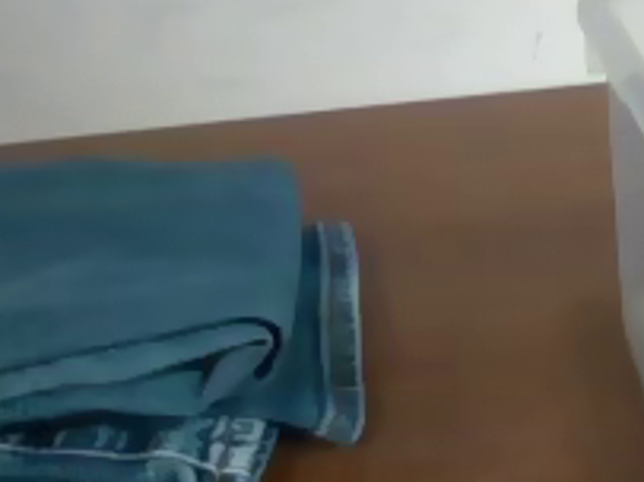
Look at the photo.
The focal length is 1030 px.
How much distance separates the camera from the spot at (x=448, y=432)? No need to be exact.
~37 cm

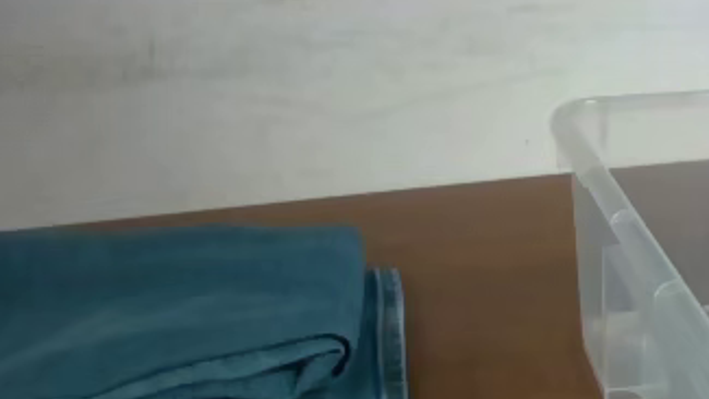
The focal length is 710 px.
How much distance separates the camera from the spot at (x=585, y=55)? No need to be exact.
~59 cm

